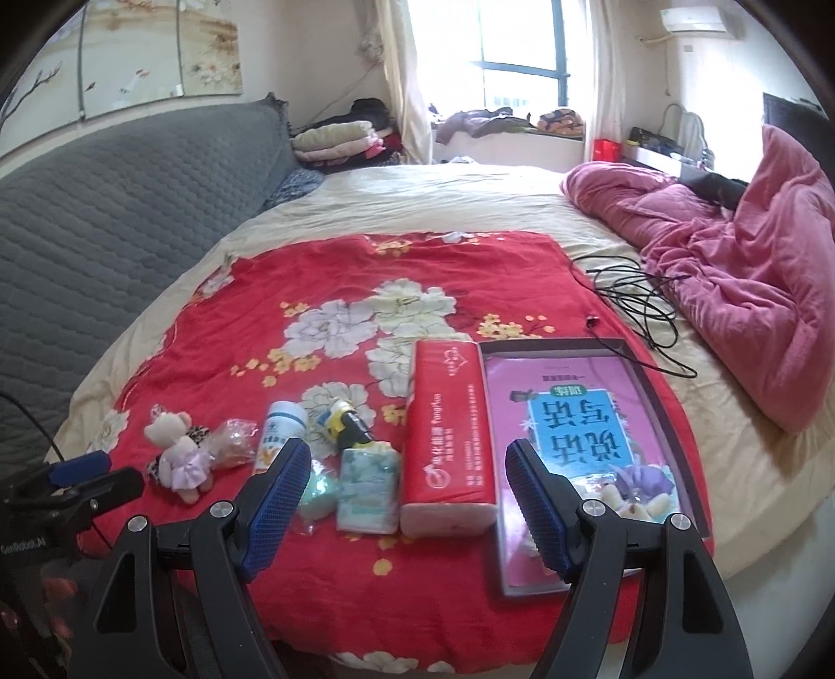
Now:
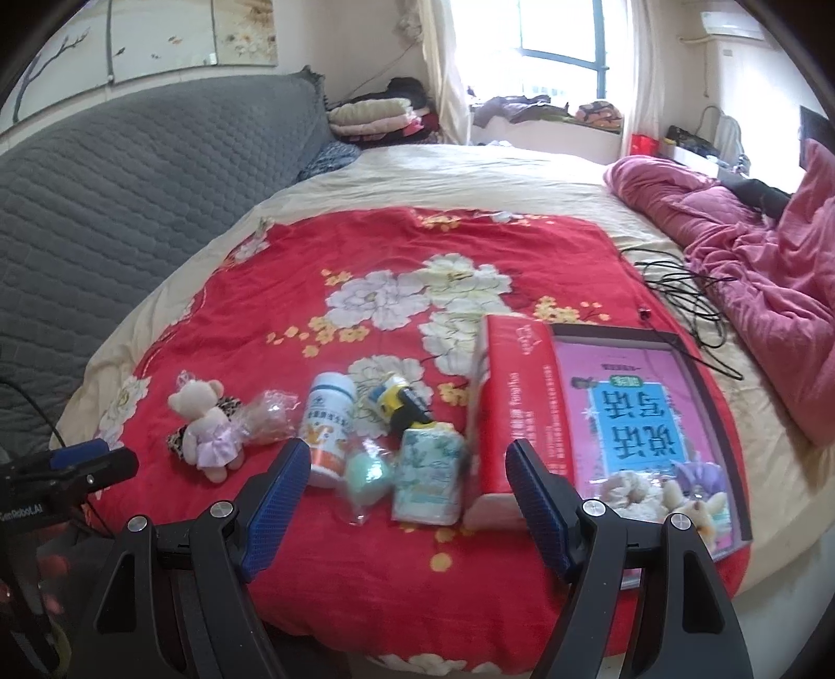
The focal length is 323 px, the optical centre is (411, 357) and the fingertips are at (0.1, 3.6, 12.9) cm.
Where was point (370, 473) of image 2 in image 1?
[315, 489]
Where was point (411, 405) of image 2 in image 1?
[353, 427]
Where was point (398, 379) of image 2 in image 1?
[342, 404]
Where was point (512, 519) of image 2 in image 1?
[447, 527]
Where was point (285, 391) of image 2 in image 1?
[246, 419]
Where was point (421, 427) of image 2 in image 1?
[360, 446]
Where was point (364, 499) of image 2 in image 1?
[312, 512]
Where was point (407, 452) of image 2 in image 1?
[346, 469]
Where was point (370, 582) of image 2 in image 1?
[320, 585]
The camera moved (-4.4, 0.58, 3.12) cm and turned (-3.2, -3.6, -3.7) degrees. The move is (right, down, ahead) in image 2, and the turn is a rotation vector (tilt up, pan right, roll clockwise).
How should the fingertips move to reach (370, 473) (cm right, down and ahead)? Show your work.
Match in image 1: (315, 489)
Lens distortion: too large to triangulate
Depth ~ 25.2 cm
Right of the camera ~ -3.3 cm
Down from the camera ~ 9.5 cm
Offset = (right, down, depth) - fingertips = (-3.3, 9.5, 25.2) - (0.1, 3.6, 12.9) = (-3.4, 5.9, 12.3) cm
Between the fingers? no
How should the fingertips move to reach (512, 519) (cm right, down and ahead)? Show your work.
Match in image 1: (447, 527)
Lens distortion: too large to triangulate
Depth ~ 21.4 cm
Right of the camera ~ 7.7 cm
Down from the camera ~ 12.3 cm
Offset = (right, down, depth) - fingertips = (7.7, 12.3, 21.4) - (0.1, 3.6, 12.9) = (7.6, 8.7, 8.5) cm
Between the fingers? no
